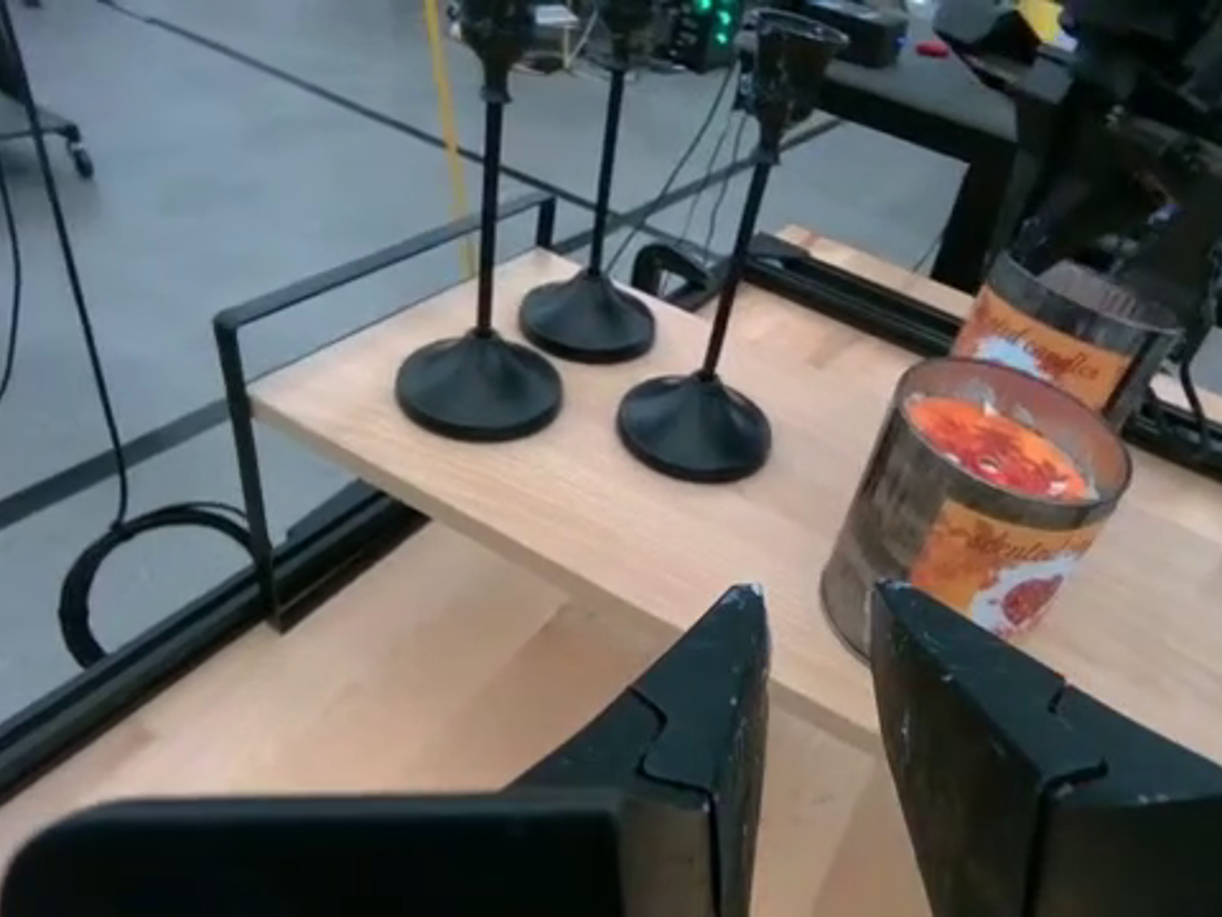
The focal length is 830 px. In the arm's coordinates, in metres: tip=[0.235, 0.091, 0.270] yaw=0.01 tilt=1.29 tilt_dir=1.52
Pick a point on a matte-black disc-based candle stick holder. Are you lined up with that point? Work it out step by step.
Matte-black disc-based candle stick holder: pixel (696, 434)
Spot straight below the gripper: below the picture
Gap right in the picture ~ -0.002 m
Gap up in the picture ~ 0.207 m
Picture right, in the arm's axes = (cos(yaw), sin(yaw)) = (cos(0.01), sin(0.01)) = (1.000, 0.010)
Picture up, in the arm's axes = (-sin(yaw), cos(yaw)) = (-0.010, 1.000)
Move = gap right * picture right + gap up * picture up = -0.002 * (1.000, 0.010) + 0.207 * (-0.010, 1.000) = (-0.004, 0.207) m
Goal = tip + move = (0.235, 0.091) + (-0.004, 0.207) = (0.231, 0.298) m
Distance to move = sqrt((-0.004)**2 + 0.207**2) = 0.207 m
Lined up (within 0.02 m)? 0.207 >= 0.02, so no
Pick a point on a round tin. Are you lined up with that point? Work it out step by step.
Round tin: pixel (986, 543)
Spot straight below the gripper: below the picture
Gap right in the picture ~ 0.073 m
Gap up in the picture ~ 0.093 m
Picture right, in the arm's axes = (cos(yaw), sin(yaw)) = (cos(0.01), sin(0.01)) = (1.000, 0.010)
Picture up, in the arm's axes = (-sin(yaw), cos(yaw)) = (-0.010, 1.000)
Move = gap right * picture right + gap up * picture up = 0.073 * (1.000, 0.010) + 0.093 * (-0.010, 1.000) = (0.072, 0.094) m
Goal = tip + move = (0.235, 0.091) + (0.072, 0.094) = (0.307, 0.185) m
Distance to move = sqrt(0.072**2 + 0.094**2) = 0.118 m
Lined up (within 0.02 m)? 0.118 >= 0.02, so no
